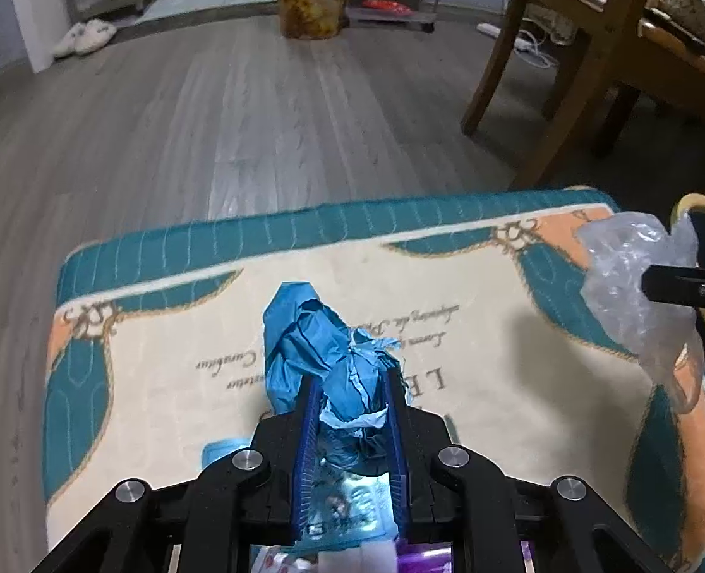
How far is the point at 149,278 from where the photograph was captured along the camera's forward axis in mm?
243

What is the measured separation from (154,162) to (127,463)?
652 mm

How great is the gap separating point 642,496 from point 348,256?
10.74 inches

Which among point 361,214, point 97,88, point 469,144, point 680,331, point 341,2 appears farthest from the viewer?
point 341,2

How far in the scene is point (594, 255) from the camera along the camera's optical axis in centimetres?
17.0

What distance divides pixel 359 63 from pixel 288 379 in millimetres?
1035

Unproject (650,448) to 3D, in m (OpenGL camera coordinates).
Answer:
(0.213, -0.115, -0.200)

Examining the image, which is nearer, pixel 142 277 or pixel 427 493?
pixel 427 493

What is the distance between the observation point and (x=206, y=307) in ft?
0.78

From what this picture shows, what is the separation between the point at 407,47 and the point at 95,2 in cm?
157.4

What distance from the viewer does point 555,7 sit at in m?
0.38

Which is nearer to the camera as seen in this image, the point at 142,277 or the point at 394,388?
the point at 394,388

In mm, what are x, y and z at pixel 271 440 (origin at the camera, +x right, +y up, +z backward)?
(-19, -37, -87)

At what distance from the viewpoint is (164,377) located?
0.21 m

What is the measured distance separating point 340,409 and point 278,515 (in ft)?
0.17

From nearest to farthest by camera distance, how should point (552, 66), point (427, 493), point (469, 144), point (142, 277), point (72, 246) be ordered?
point (427, 493)
point (142, 277)
point (72, 246)
point (469, 144)
point (552, 66)

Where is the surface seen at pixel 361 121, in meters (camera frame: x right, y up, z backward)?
(0.019, 0.347, -0.768)

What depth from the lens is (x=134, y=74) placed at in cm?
90.2

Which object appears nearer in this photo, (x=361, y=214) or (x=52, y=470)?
(x=52, y=470)

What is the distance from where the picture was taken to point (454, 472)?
0.230 ft

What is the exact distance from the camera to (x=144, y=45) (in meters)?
1.04

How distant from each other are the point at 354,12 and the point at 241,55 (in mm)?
433

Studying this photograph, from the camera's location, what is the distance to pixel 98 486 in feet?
0.55
